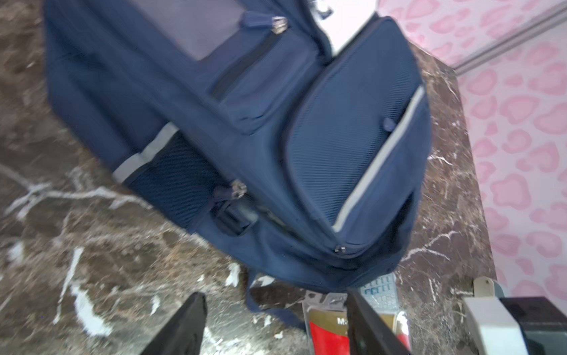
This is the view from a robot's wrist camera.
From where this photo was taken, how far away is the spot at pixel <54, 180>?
193 mm
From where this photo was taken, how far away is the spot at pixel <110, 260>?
203 mm
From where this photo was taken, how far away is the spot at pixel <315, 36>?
218 mm
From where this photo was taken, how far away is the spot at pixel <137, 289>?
210 mm
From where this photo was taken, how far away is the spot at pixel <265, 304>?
271 mm
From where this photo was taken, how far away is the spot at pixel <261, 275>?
275 mm
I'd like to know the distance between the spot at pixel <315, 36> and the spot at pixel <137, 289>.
284 mm
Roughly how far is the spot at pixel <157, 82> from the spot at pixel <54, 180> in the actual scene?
135 mm
